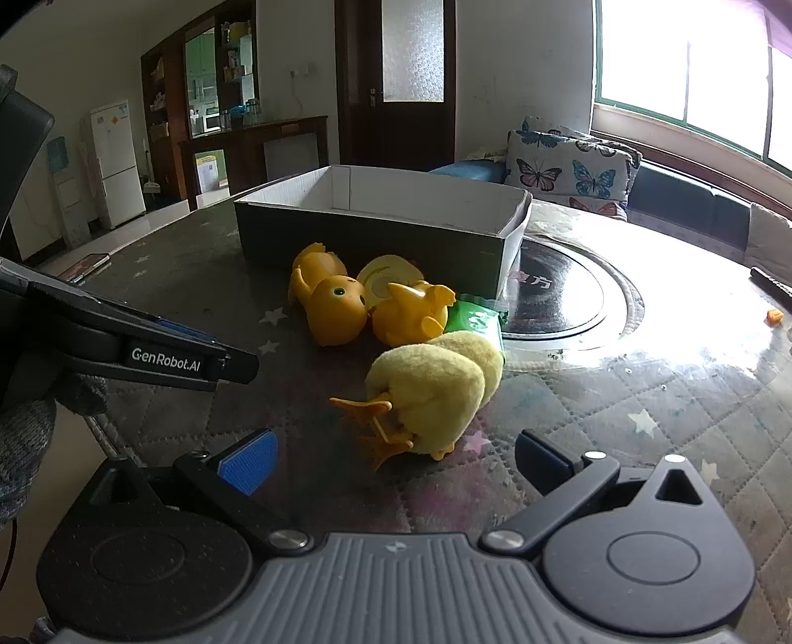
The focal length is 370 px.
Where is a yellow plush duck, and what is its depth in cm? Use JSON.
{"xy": [424, 392], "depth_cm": 15.3}
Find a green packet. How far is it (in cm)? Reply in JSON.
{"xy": [466, 316], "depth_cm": 23.7}
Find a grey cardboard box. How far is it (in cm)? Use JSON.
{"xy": [298, 215], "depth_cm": 31.2}
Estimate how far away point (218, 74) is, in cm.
244.3
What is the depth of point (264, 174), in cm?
271.9
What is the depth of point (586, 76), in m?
1.365
